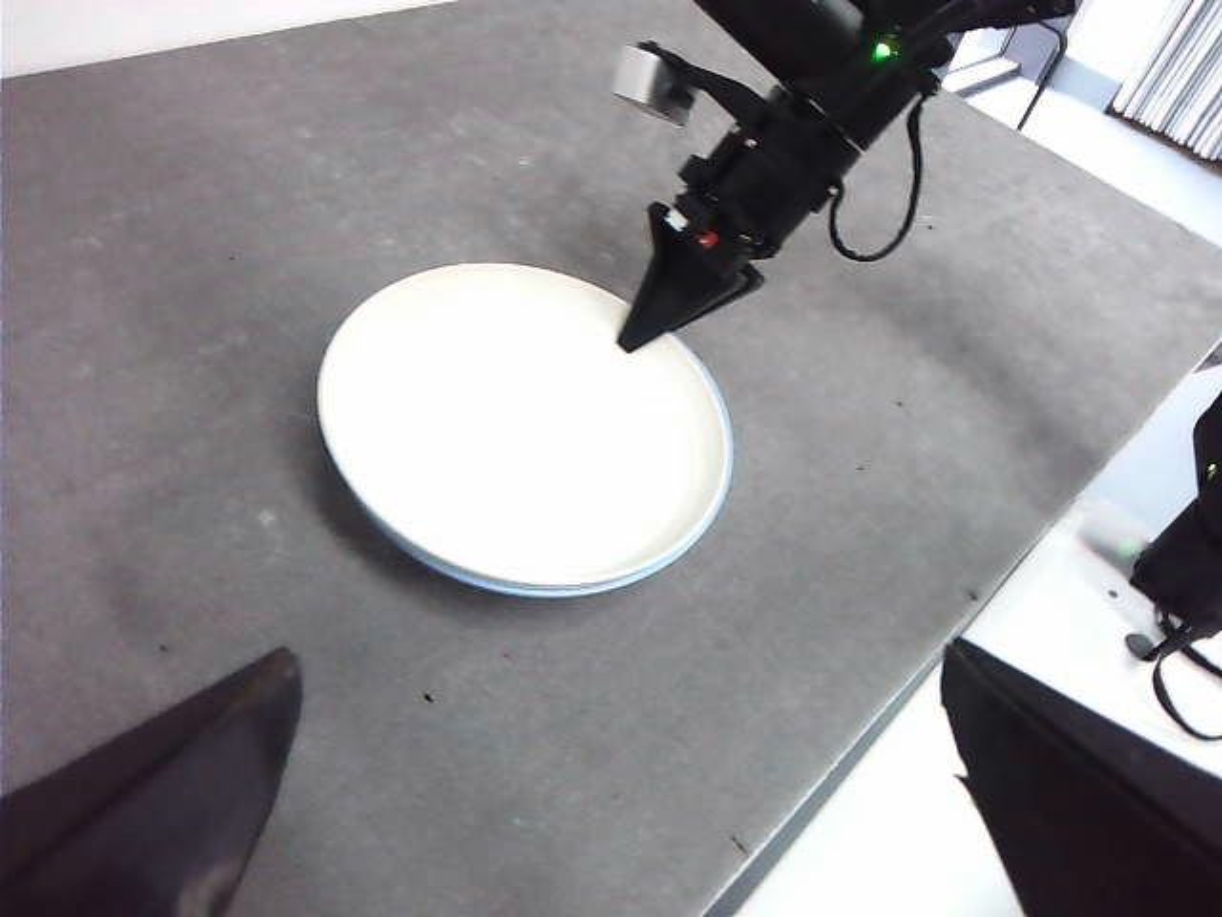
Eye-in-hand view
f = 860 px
Tell me the distance from the viewpoint to the white plate at (514, 423).
It's roughly 49.3 centimeters from the lens.
Measure the width of the blue plate at (705, 516) from the image.
22.6 centimeters wide.
